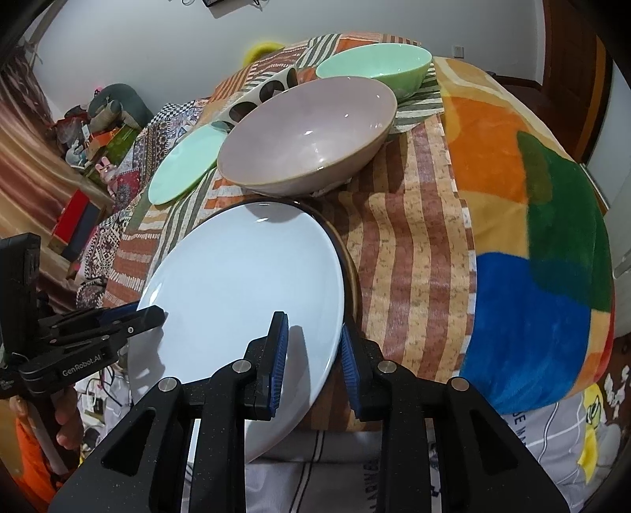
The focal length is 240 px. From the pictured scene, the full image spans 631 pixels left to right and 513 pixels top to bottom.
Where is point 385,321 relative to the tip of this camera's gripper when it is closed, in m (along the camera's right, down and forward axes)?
(0.044, -0.001, 0.006)

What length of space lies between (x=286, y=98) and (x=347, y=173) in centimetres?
14.2

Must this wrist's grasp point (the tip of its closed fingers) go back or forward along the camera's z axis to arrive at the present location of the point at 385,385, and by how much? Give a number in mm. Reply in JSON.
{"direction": "back", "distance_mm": 60}

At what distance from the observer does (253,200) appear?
0.609 feet

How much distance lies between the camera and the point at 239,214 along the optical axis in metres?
0.186

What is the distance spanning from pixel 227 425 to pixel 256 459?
0.453ft

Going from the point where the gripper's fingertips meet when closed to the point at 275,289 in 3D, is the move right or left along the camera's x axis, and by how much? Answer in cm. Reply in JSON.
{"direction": "left", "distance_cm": 2.2}

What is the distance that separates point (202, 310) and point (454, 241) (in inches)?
7.10

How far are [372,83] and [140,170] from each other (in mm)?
998

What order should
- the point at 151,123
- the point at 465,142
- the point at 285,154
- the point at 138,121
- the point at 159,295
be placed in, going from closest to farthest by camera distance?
the point at 465,142 → the point at 159,295 → the point at 285,154 → the point at 151,123 → the point at 138,121

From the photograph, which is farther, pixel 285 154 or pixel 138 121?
pixel 138 121

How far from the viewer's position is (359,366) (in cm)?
7.9

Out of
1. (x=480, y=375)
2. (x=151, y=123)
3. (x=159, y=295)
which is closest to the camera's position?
(x=480, y=375)

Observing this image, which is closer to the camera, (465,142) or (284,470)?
(284,470)

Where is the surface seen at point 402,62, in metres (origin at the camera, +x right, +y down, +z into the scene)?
(0.120, -0.256, 0.218)

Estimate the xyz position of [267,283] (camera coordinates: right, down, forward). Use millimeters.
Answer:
(-27, 14, 156)

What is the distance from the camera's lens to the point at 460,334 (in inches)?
4.52

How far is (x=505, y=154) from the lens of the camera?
5.60 inches

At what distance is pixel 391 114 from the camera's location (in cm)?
13.7

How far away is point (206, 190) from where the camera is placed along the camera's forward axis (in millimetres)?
254

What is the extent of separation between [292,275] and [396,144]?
0.135 metres

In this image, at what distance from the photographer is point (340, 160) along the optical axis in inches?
5.16

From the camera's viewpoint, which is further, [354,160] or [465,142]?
[465,142]

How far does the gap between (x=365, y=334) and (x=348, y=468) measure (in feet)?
0.340

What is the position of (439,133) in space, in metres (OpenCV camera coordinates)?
(0.102, -0.100, 0.152)

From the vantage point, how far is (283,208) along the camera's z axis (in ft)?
0.529

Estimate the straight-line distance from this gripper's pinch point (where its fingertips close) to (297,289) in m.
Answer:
0.025
